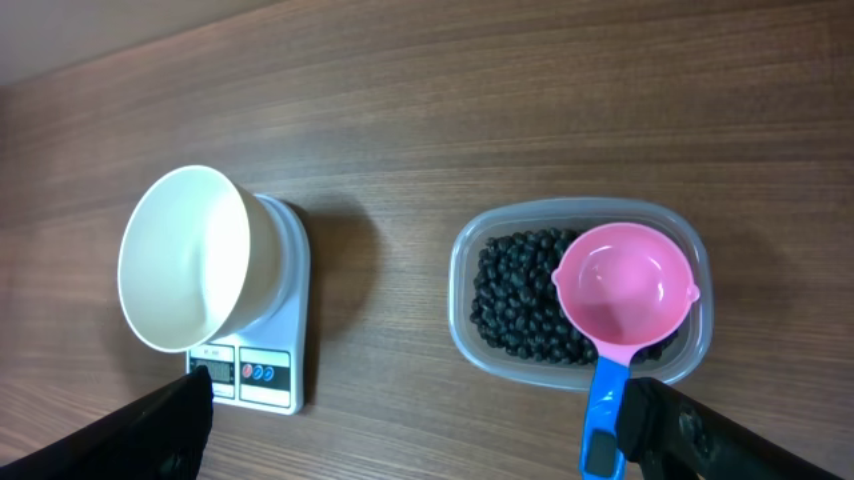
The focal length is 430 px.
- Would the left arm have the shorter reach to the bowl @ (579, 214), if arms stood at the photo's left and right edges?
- No
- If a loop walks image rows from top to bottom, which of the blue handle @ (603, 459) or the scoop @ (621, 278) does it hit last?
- The blue handle
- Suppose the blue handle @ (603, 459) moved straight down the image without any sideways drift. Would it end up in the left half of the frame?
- No
